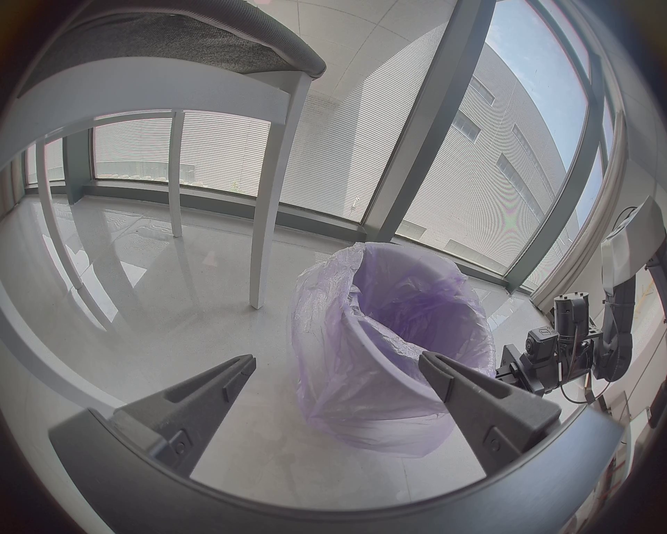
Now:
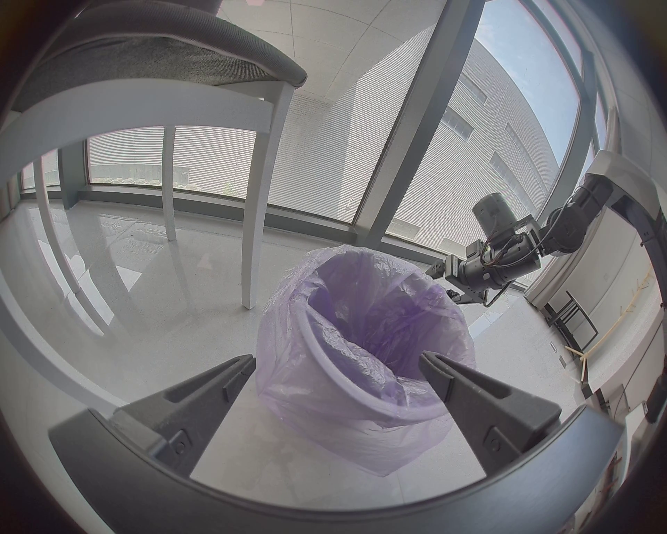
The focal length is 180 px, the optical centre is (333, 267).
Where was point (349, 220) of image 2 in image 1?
[358, 219]
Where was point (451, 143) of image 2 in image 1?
[457, 143]
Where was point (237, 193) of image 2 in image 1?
[244, 191]
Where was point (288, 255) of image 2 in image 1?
[295, 254]
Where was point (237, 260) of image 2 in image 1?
[244, 258]
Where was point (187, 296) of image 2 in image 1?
[192, 294]
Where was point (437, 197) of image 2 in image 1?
[445, 198]
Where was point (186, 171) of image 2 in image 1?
[192, 169]
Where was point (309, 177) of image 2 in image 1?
[318, 175]
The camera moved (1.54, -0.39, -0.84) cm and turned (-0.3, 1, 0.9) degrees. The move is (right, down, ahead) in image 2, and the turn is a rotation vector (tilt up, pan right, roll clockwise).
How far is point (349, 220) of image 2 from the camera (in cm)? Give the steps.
Match in image 1: (358, 219)
Lens distortion: small
With the camera's turn undone = (358, 219) rotated by (0.3, -1, -0.9) degrees = (354, 218)
Parallax in x = 354 − 349 = 5 px, too small to triangulate
Depth by eye ≈ 78.2 cm
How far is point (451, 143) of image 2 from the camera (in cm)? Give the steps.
Match in image 1: (457, 143)
Lens distortion: too large to triangulate
Depth by eye ≈ 59.6 cm
